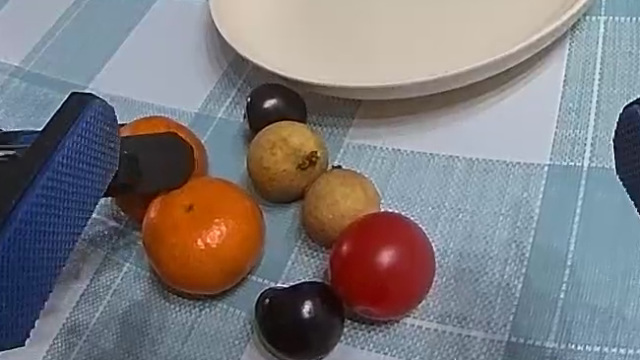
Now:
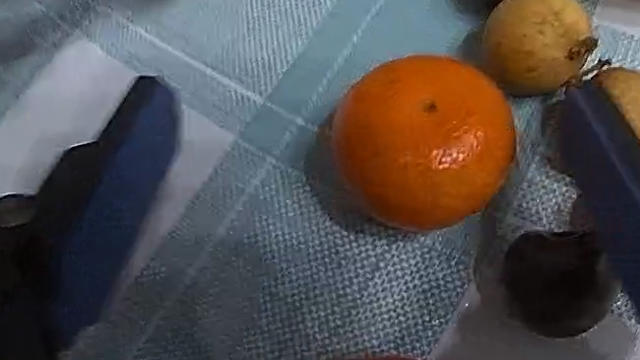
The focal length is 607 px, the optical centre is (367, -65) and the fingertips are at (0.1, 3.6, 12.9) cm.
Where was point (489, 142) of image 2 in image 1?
[234, 229]
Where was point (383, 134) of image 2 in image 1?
[163, 230]
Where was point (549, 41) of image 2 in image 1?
[280, 159]
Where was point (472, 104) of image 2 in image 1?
[220, 204]
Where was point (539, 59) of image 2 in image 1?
[274, 172]
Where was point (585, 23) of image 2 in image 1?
[313, 142]
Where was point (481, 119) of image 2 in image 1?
[229, 214]
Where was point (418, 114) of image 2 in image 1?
[182, 214]
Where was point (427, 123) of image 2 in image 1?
[188, 219]
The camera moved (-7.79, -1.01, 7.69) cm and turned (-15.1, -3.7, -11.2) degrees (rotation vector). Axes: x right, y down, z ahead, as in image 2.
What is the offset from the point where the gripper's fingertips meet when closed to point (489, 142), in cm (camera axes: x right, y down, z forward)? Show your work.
Same point in image 1: (234, 229)
Lens distortion: too large to triangulate
Depth by eye ≈ 13.9 cm
Right of the camera ≈ 3.0 cm
Down from the camera ≈ 5.0 cm
From the fingertips = (right, down, depth) - fingertips = (3.0, 5.0, 13.9) - (0.1, 3.6, 12.9) = (2.9, 1.4, 1.0) cm
Between the fingers? maybe
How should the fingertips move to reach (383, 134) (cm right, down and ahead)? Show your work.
Same point in image 1: (163, 230)
Lens distortion: too large to triangulate
Depth by eye ≈ 13.9 cm
Right of the camera = (x - centre x) × depth / focal length = (383 - 367) × 13.9 / 607 = 0.4 cm
Down from the camera = (y - centre y) × depth / focal length = (134 - (-65)) × 13.9 / 607 = 4.6 cm
From the fingertips = (right, down, depth) - fingertips = (0.4, 4.6, 13.9) - (0.1, 3.6, 12.9) = (0.3, 1.0, 1.0) cm
Between the fingers? maybe
